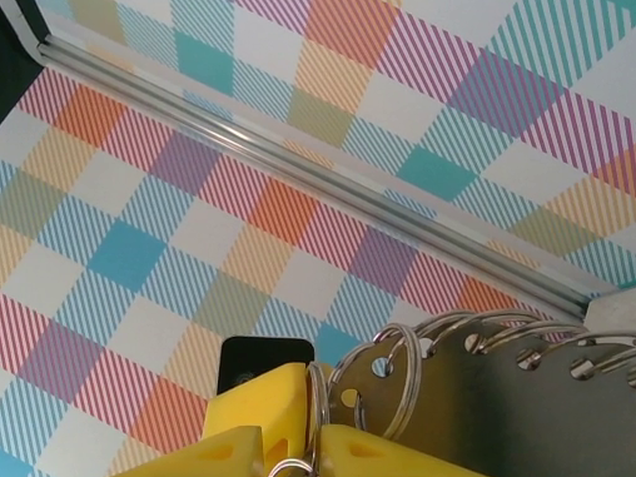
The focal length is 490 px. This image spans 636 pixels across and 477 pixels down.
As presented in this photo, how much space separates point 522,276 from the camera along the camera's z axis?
0.785 m

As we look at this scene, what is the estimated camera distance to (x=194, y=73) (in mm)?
711

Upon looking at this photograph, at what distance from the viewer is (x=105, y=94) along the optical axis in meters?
0.795

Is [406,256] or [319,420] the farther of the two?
[406,256]

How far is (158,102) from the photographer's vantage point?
30.87 inches

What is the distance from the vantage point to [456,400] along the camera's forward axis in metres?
0.101

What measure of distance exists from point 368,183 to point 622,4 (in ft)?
1.354

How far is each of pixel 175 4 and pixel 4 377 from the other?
540mm

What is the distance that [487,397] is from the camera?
0.102 m

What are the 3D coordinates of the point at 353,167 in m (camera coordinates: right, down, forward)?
(0.052, -0.107, 0.753)

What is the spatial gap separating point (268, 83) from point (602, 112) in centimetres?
38.8

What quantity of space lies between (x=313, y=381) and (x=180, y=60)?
0.688 m

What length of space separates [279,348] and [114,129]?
0.685m

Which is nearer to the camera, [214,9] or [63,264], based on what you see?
[214,9]

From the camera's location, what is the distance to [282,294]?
0.735m

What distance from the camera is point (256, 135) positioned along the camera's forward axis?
78.7cm

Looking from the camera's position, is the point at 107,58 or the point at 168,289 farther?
the point at 107,58

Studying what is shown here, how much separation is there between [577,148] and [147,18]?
54.8 centimetres

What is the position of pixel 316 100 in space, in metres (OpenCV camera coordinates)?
(-0.003, -0.179, 0.654)

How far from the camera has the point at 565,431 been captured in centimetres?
10.1

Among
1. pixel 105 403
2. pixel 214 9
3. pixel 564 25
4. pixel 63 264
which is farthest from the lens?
pixel 63 264

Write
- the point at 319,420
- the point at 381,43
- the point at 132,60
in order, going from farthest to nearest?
the point at 132,60
the point at 381,43
the point at 319,420

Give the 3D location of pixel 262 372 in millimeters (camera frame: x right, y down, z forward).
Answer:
(-23, 56, 202)
